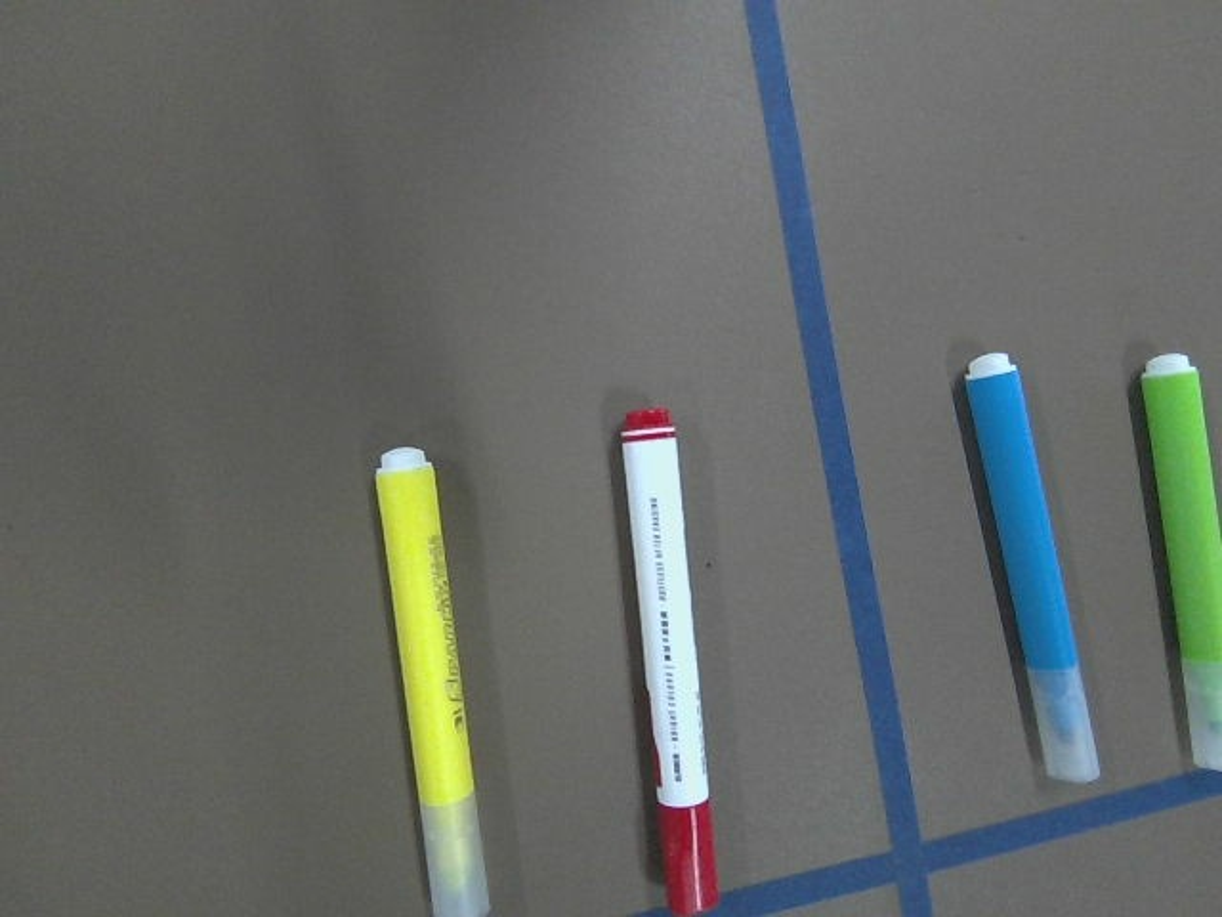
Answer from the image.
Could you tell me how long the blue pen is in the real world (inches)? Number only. 5.4
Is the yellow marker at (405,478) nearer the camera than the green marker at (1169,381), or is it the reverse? yellow marker
